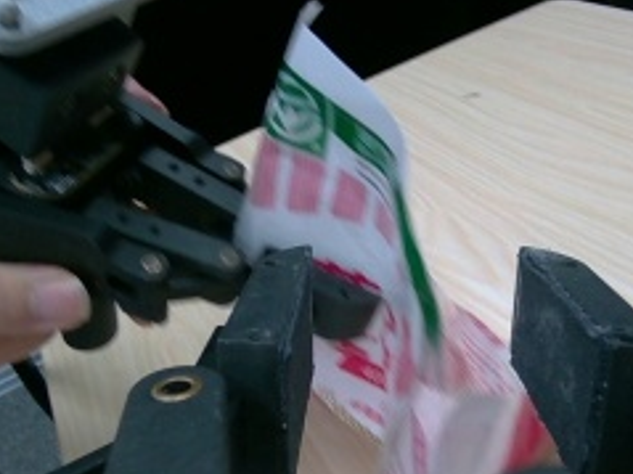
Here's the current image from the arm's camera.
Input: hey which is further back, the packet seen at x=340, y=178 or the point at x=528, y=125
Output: The point at x=528, y=125
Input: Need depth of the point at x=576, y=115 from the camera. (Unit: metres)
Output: 0.432 metres
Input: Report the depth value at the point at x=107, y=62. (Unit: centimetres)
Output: 16.3 centimetres
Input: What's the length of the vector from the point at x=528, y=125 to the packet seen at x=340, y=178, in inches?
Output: 13.1 inches
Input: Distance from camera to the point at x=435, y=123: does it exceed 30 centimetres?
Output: Yes
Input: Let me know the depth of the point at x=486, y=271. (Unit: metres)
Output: 0.324 metres
